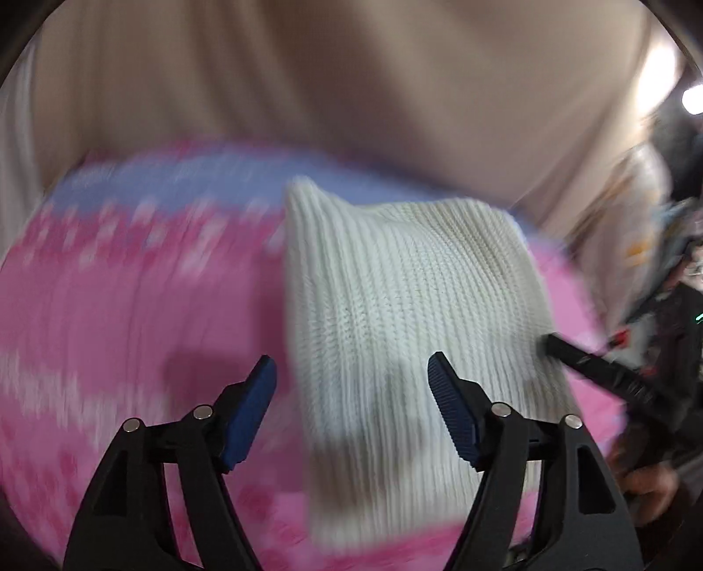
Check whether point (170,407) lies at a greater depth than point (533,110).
Nope.
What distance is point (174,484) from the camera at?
15.9 cm.
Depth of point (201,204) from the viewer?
37.7 cm.
